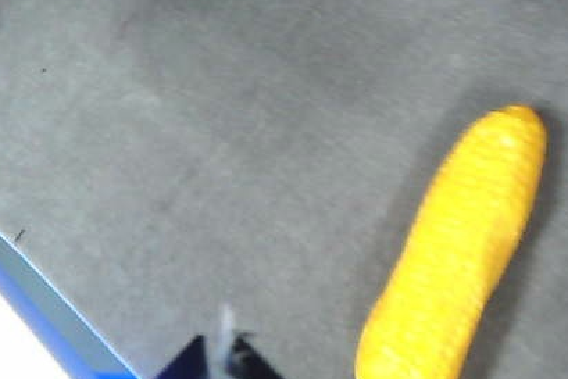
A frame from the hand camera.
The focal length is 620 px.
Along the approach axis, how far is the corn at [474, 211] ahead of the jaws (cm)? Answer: Approx. 11.6 centimetres.
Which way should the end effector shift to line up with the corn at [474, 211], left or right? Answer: For the corn at [474, 211], it's right.
